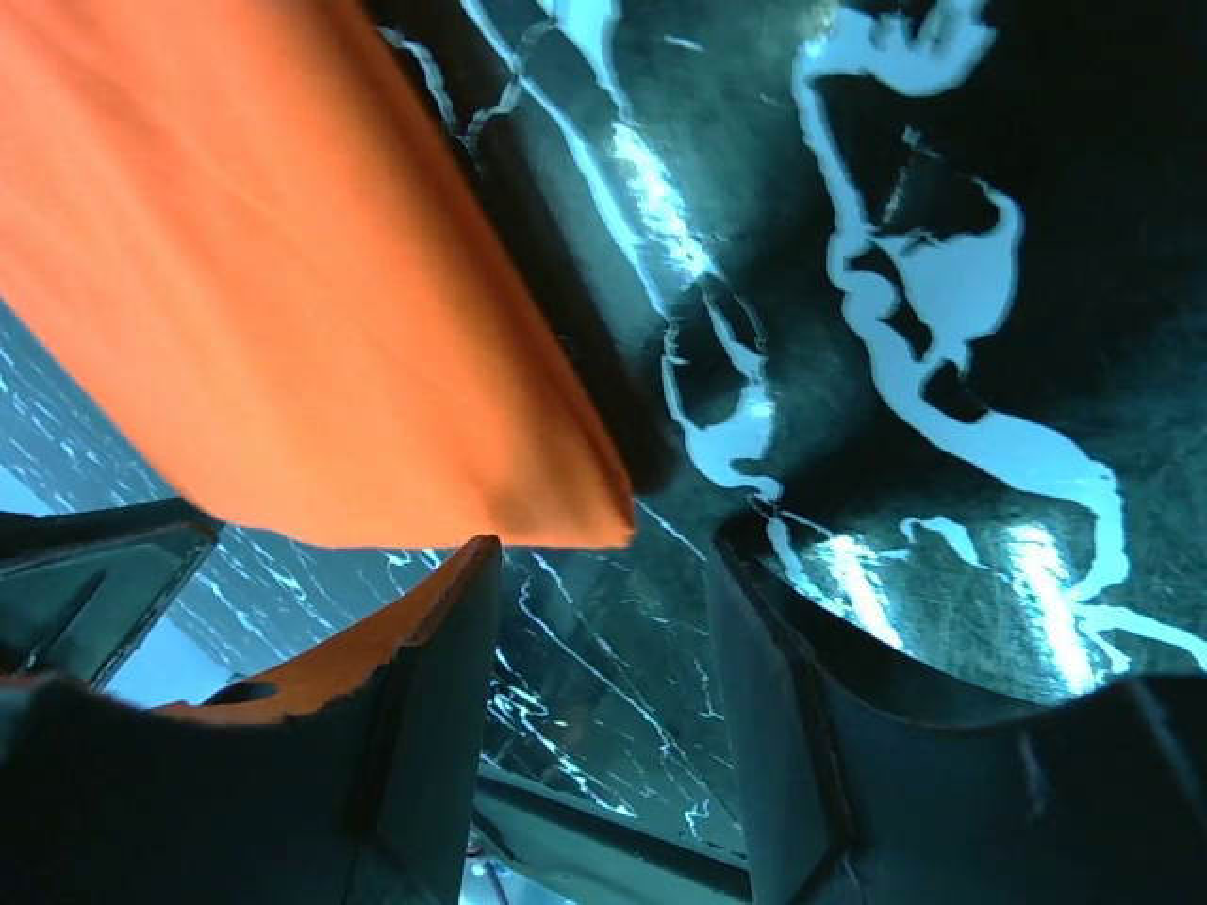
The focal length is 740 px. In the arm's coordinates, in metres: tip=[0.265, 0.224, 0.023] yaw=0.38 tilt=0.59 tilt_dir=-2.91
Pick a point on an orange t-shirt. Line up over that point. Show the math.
Orange t-shirt: pixel (249, 244)
Spot straight below the gripper: (608, 548)
Gap right in the picture ≈ -0.073 m
Gap up in the picture ≈ 0.052 m
Picture right, in the arm's axes = (cos(yaw), sin(yaw)) = (cos(0.38), sin(0.38)) = (0.929, 0.371)
Picture up, in the arm's axes = (-sin(yaw), cos(yaw)) = (-0.371, 0.929)
Move = gap right × picture right + gap up × picture up = -0.073 × (0.929, 0.371) + 0.052 × (-0.371, 0.929) = (-0.087, 0.021) m
New position = tip + move = (0.265, 0.224) + (-0.087, 0.021) = (0.178, 0.245) m
Distance to move = √((-0.087)² + 0.021²) = 0.089 m
Lined up already (within 0.02 m)? 0.089 ≥ 0.02, so no
